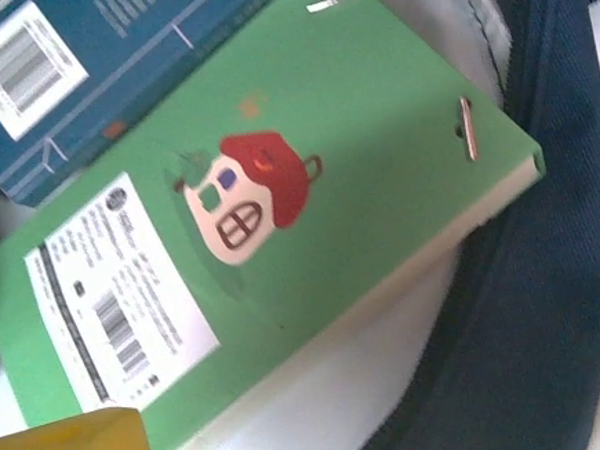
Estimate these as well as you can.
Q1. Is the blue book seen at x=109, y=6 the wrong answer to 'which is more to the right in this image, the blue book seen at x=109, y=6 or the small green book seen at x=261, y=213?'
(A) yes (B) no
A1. (A)

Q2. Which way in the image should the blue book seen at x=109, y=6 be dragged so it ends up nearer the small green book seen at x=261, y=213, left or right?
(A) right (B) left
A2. (A)

